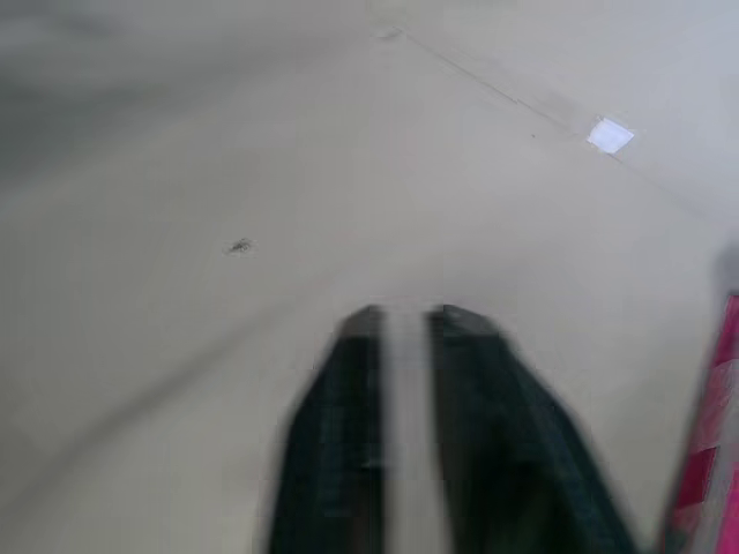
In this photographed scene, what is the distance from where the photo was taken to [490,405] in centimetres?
6.6

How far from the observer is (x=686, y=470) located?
0.173m

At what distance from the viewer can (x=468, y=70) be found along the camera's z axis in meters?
0.311

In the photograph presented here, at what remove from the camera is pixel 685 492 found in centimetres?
16.8

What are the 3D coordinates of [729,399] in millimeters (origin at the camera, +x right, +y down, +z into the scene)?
(156, 53, 192)

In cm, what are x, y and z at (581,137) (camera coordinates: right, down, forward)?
(13.5, -8.6, 28.1)

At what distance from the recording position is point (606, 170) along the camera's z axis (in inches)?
10.45

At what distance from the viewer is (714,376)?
7.75 inches

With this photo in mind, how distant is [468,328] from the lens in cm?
7.9

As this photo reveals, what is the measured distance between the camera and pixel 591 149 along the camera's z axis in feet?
0.904

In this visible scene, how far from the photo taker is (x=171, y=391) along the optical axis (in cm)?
15.8
